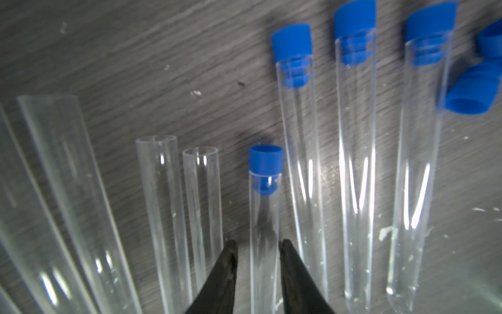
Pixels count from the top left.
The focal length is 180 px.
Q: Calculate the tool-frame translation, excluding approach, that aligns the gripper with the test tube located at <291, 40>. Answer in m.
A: It's 0.015m to the right and 0.094m up in the gripper's frame.
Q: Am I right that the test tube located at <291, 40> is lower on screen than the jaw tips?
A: No.
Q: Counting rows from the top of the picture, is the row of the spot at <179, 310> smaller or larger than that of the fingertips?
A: The row number is larger for the spot at <179, 310>.
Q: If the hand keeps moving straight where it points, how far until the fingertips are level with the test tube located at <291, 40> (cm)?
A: Something like 1.9cm.
